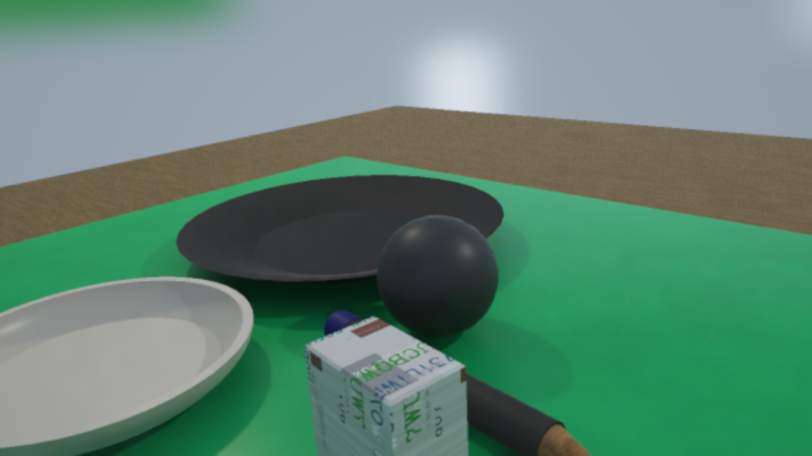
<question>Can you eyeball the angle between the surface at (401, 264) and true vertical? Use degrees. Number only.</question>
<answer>30</answer>
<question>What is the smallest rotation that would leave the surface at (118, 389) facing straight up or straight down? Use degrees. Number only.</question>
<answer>0</answer>
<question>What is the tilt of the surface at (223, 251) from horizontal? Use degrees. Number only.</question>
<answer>22</answer>
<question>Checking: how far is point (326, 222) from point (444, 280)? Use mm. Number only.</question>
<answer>207</answer>
